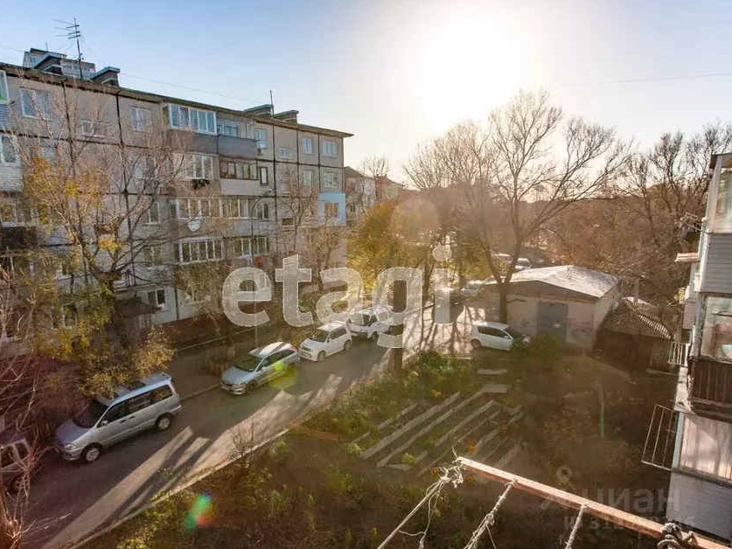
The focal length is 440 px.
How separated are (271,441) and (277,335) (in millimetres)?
8920

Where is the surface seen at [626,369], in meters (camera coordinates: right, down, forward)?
(10.19, 3.74, 17.95)

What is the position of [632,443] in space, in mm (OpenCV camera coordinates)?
(7487, 4781, 12846)

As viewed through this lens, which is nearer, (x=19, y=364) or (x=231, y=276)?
(x=19, y=364)

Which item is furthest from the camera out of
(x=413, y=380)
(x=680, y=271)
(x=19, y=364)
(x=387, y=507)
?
(x=680, y=271)

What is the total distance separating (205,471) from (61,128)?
10.6 meters

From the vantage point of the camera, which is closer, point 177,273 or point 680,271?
point 177,273

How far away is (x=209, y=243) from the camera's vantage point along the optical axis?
20.9m

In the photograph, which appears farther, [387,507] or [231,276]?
[231,276]

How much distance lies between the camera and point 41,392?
10.3m

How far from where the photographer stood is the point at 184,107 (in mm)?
20102

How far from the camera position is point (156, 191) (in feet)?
47.5

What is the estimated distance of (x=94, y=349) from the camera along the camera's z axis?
36.8 feet

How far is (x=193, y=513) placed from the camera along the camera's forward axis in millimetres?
8639

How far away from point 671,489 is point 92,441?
13.0 metres

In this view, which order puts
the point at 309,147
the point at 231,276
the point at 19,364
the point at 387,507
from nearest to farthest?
the point at 387,507 → the point at 19,364 → the point at 231,276 → the point at 309,147

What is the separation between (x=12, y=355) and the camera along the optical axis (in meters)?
10.1

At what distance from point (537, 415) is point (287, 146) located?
2022 cm

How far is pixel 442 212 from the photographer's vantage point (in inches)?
980

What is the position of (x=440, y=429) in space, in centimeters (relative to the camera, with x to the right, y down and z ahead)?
(211, 446, 1272)

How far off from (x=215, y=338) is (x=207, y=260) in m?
3.70

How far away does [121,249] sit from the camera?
12964 mm

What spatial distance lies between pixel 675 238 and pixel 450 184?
1156cm
